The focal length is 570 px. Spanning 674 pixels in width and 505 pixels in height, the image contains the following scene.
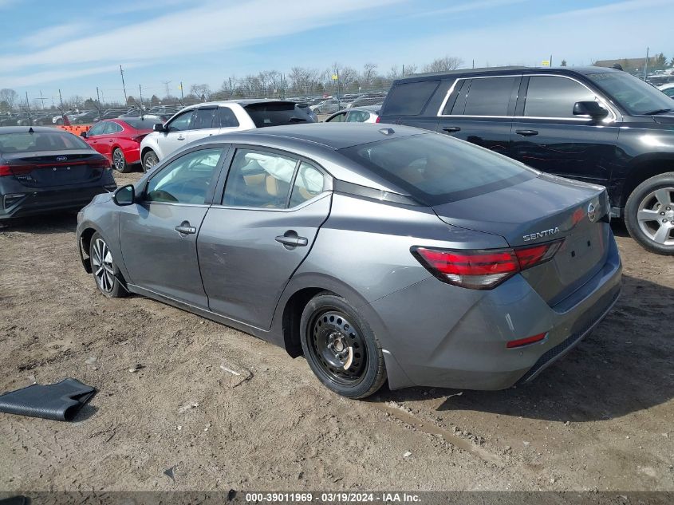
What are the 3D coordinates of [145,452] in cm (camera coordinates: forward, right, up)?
(306, -104, -108)

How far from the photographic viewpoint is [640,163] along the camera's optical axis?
5832 mm

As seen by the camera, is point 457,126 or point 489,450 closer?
point 489,450

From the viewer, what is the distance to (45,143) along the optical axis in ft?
28.5

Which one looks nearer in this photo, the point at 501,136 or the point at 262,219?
the point at 262,219

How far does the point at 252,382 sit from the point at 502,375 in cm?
169

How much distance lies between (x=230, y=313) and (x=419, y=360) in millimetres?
1545

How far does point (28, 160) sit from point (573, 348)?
7.66 metres

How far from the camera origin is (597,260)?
134 inches

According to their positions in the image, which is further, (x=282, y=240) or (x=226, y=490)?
(x=282, y=240)

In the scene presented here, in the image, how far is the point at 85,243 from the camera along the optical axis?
5.69 meters

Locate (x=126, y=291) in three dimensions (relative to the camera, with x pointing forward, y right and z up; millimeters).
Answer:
(5328, -1985, -368)

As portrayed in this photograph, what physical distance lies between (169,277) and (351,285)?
191 cm

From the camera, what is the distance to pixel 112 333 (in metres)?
4.62

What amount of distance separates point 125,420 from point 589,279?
2.86 metres

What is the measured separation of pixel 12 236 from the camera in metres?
8.19

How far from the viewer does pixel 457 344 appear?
9.28 ft

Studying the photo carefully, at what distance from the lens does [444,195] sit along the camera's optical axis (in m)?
3.15

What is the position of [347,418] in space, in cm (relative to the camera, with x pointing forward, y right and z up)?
(327, 6, -96)

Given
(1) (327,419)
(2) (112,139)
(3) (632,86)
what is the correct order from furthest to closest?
(2) (112,139) → (3) (632,86) → (1) (327,419)

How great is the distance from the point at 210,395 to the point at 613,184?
187 inches

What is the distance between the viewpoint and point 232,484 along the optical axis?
9.11 ft

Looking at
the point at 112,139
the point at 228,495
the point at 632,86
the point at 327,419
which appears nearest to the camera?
the point at 228,495
